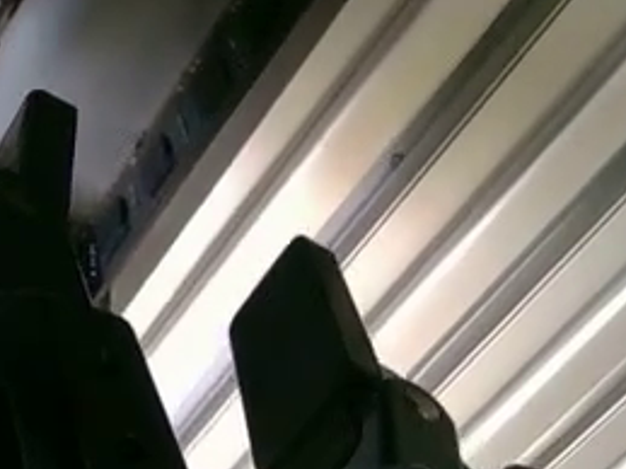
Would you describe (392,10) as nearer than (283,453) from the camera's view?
No

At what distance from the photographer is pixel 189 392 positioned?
0.220m

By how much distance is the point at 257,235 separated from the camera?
0.203m

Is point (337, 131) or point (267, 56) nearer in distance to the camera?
point (267, 56)

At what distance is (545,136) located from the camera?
0.664 feet

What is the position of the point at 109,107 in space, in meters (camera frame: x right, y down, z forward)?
(-0.038, -0.024, 0.176)

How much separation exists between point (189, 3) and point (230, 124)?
0.028 m

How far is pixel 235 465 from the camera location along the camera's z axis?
0.233 m

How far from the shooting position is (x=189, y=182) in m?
0.193

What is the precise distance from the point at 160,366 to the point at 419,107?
0.263 ft

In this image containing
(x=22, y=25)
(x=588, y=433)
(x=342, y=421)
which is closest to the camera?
(x=342, y=421)

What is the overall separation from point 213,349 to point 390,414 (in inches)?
4.11

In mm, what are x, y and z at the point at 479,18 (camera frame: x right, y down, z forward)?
(30, -40, 188)

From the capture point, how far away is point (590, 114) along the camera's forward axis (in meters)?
0.202

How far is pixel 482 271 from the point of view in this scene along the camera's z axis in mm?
216

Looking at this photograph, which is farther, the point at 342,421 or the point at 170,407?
the point at 170,407

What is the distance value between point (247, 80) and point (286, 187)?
0.033 meters

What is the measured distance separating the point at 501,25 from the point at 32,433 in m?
0.136

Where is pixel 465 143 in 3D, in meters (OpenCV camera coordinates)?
(0.029, -0.018, 0.200)

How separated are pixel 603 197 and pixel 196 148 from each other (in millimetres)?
88

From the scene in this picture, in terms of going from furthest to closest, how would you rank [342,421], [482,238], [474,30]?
[482,238], [474,30], [342,421]

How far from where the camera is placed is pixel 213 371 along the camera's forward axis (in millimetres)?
218

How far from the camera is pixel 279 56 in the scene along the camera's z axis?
0.184 metres
